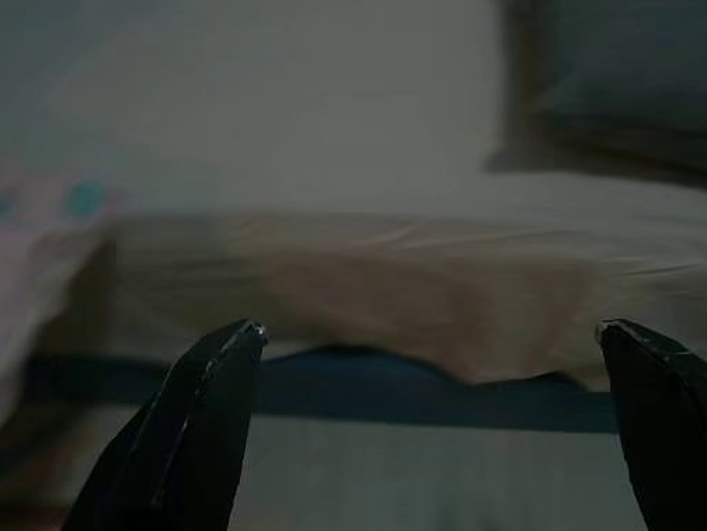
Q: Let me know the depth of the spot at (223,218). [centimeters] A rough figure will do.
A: 46
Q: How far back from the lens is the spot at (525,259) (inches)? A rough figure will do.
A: 18
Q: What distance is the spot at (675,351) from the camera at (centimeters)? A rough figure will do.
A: 9
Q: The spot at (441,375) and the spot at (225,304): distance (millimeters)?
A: 274
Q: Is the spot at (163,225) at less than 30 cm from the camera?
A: No.
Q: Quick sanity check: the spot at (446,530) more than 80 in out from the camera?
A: No.
